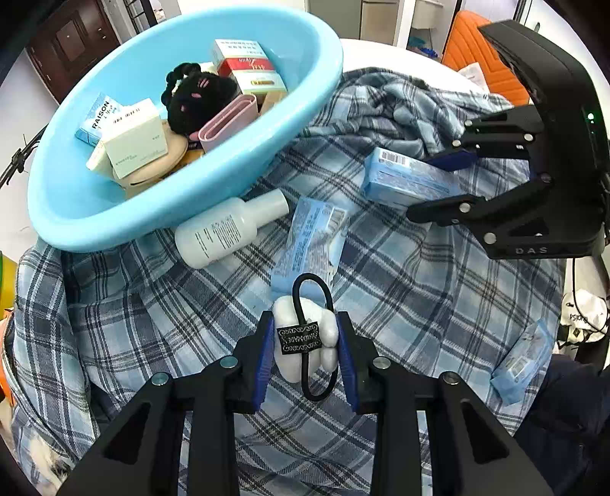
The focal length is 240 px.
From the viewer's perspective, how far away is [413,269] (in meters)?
0.171

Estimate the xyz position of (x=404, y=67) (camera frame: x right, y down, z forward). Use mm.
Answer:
(189, -361, 305)

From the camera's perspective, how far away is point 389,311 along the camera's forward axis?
6.51 inches

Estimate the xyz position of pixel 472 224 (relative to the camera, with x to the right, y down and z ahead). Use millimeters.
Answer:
(100, -20, 112)

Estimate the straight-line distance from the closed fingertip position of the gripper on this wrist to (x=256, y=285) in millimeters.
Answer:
63

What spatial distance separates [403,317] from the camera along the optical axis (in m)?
0.163

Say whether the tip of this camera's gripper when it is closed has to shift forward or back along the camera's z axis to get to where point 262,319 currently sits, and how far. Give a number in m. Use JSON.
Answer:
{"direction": "back", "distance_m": 0.021}

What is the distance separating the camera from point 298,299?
0.117 meters

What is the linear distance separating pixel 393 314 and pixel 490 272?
0.114 metres

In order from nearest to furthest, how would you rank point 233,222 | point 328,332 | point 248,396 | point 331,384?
point 248,396, point 328,332, point 331,384, point 233,222

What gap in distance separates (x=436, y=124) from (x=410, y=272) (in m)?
0.173

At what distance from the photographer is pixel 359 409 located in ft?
0.214

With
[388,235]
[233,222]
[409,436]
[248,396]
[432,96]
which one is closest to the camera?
[409,436]

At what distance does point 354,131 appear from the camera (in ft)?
0.682

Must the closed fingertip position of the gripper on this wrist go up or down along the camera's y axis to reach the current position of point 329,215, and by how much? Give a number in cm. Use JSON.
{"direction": "up", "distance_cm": 6.5}

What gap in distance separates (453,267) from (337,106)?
188mm

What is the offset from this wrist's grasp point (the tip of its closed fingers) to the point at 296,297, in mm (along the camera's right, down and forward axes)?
(-4, -14, -13)

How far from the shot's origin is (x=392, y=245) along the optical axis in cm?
17.6

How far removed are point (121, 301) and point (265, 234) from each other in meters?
0.143

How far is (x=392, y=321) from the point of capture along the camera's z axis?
0.163m

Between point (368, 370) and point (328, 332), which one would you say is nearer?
point (368, 370)

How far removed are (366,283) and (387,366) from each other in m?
0.103

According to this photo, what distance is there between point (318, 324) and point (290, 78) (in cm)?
22.3

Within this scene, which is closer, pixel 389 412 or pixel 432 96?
pixel 389 412

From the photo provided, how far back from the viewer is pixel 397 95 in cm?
19.6

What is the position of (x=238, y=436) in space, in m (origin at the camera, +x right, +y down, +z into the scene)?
(-0.048, 0.128, 0.127)

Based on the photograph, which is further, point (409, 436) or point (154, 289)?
point (154, 289)
